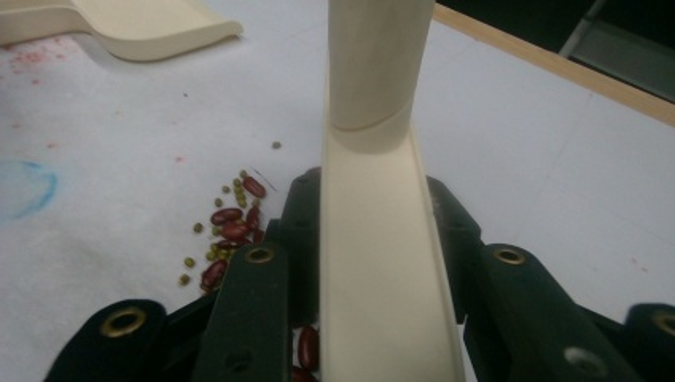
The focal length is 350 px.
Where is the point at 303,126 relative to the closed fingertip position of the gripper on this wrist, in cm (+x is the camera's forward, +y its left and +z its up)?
(12.5, 3.2, 5.0)

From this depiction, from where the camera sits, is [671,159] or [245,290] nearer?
[245,290]

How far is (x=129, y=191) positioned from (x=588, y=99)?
37.1cm

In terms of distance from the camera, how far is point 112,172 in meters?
0.192

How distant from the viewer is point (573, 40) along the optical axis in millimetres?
1337

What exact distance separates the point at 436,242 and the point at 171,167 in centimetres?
17.1

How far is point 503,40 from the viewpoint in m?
0.405

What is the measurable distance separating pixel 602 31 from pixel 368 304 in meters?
1.680

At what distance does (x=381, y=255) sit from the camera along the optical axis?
78mm

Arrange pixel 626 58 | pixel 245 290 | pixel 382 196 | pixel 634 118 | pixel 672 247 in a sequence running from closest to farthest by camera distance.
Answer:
1. pixel 245 290
2. pixel 382 196
3. pixel 672 247
4. pixel 634 118
5. pixel 626 58

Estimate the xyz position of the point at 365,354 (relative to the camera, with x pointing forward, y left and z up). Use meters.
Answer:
(0.065, -0.005, -0.031)

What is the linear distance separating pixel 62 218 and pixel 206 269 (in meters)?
0.079

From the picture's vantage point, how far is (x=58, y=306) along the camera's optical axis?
0.145 meters

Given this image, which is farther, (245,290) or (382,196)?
(382,196)

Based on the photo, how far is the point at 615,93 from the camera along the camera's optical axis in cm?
35.8

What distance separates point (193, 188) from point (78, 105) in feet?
0.351

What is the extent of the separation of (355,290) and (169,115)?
205 millimetres

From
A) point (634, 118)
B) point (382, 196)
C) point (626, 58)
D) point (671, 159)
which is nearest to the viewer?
point (382, 196)

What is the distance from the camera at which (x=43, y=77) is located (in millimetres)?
236

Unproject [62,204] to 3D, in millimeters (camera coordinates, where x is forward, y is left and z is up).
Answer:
(175, 140, -7)

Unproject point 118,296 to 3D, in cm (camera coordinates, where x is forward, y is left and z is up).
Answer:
(15.0, 9.5, -4.6)

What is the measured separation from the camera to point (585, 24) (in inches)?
51.01

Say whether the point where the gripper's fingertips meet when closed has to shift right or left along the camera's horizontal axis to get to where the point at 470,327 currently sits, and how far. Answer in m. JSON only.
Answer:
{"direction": "right", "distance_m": 0.020}

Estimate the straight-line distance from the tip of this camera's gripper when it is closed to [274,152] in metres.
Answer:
0.120

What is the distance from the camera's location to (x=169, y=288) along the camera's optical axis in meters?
0.155

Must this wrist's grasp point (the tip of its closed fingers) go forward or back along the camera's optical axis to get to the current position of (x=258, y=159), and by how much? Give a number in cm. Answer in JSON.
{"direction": "forward", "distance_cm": 10.0}
